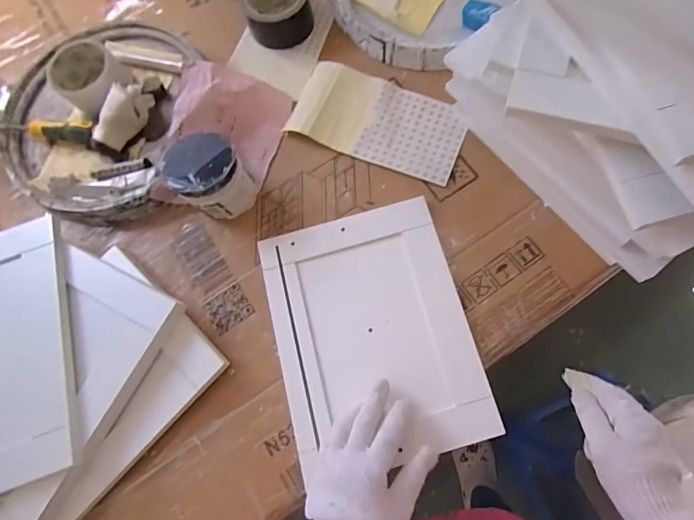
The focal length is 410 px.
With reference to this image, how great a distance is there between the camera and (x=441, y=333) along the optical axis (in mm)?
461

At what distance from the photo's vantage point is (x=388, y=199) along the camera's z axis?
1.726ft

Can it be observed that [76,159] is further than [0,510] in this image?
Yes

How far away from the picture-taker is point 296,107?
569mm

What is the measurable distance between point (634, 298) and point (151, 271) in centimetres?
117.2

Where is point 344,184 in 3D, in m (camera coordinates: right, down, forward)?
(-0.001, -0.099, 0.543)

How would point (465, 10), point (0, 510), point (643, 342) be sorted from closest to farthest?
point (0, 510)
point (465, 10)
point (643, 342)

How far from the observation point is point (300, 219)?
53.8cm

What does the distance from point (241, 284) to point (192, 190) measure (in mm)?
126

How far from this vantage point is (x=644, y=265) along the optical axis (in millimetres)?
422

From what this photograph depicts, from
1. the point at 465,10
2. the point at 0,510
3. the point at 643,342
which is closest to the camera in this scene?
the point at 0,510

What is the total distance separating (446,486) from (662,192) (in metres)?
1.022

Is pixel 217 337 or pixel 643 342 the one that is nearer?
pixel 217 337

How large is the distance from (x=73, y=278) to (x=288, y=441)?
30.5cm

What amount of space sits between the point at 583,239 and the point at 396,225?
0.745 ft

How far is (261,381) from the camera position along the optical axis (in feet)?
1.616

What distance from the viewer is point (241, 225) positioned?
0.545m

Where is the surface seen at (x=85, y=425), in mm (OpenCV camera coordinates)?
(-262, 167, 446)

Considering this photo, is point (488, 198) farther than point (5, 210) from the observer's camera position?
No

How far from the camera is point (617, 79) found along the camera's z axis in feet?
0.965

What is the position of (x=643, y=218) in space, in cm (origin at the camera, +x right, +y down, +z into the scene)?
(23.7, -3.4, 31.0)

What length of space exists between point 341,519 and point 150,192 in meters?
0.427

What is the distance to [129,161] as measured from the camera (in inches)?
22.00
